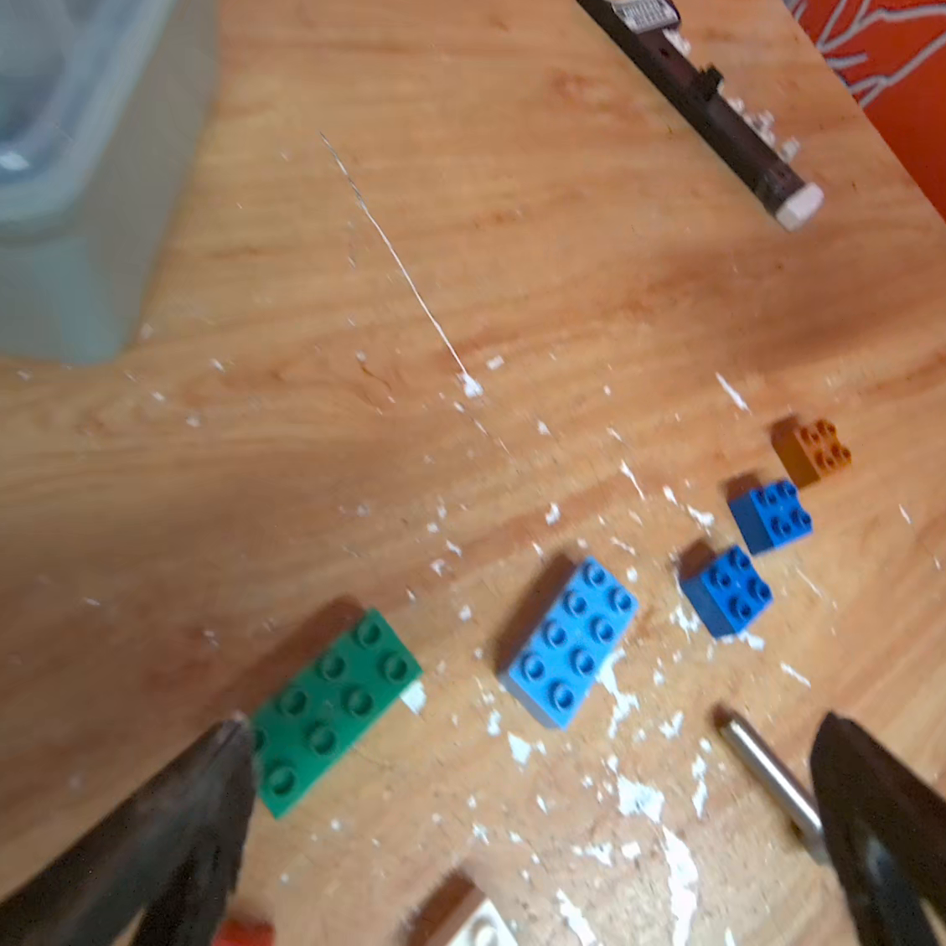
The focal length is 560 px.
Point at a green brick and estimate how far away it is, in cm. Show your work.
Location: (317, 717)
Opposite edges: (292, 681), (354, 741)
Apparent size = √((354 - 292)² + (741 - 681)²) = 86 px
Actual size ≈ 3.0 cm
Depth = focal length · actual size / apparent size = 560 · 3.0 / 86 = 19.5 cm
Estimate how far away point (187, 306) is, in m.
0.267
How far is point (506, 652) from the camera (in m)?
0.253
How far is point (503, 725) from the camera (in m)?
0.240
